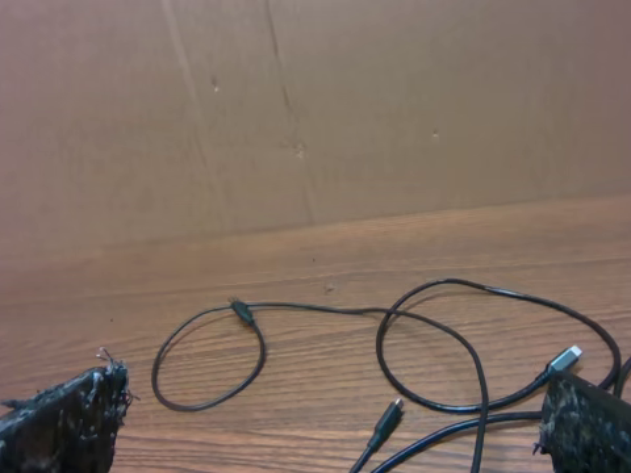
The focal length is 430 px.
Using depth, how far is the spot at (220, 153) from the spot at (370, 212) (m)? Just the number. 0.241
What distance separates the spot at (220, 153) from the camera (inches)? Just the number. 25.4
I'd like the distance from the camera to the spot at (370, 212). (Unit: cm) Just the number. 63.3
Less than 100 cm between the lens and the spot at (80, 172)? yes
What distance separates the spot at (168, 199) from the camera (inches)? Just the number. 27.4
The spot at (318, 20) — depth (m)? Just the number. 0.542
